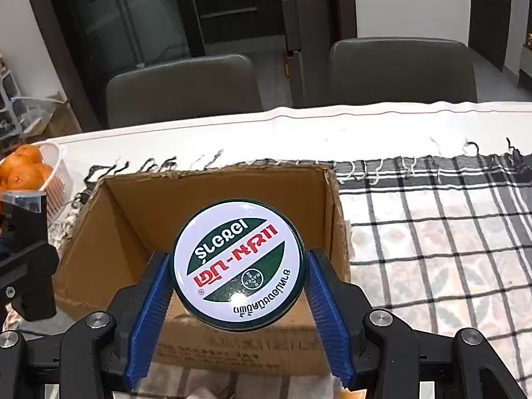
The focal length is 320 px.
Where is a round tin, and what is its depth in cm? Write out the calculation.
Position in the image: (237, 267)
Opposite edges: (172, 265), (305, 265)
Apparent span = 305 - 172 = 133 px
True span ≈ 4.3 cm
Distance from the camera = focal length × true span / apparent span = 320 × 4.3 / 133 = 10.3 cm
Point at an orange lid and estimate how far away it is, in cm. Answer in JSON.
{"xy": [351, 396], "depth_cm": 21.2}
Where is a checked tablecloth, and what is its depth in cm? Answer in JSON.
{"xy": [467, 285], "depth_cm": 28.8}
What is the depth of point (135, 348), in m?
0.069
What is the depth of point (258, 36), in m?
3.182
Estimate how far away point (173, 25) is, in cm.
144.3
